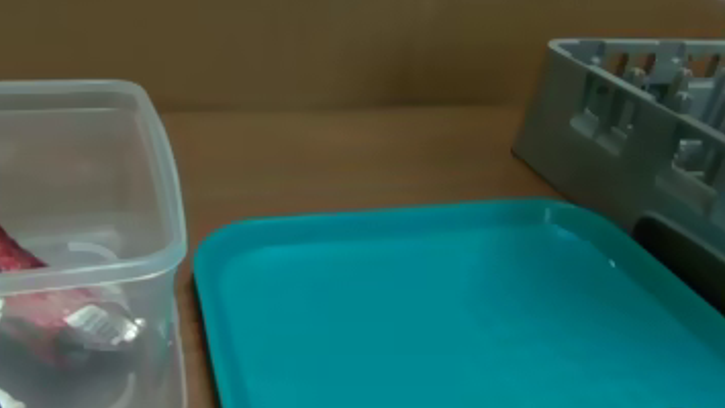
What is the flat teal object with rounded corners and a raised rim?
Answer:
It is a serving tray.
Which one is farther, camera-wise: the teal tray seen at (493, 366) or the rack seen at (697, 139)?
Answer:
the rack
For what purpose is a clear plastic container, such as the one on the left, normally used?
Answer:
It is normally used for storing or holding items.
So how far away from us is the surface at (268, 309) in this picture, in cm?
Answer:
38 cm
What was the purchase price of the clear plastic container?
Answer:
The photo cannot show that.
Let me know the depth of the surface at (425, 376). (in cm)
Answer:
35 cm
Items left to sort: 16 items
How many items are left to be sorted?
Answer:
16 items.
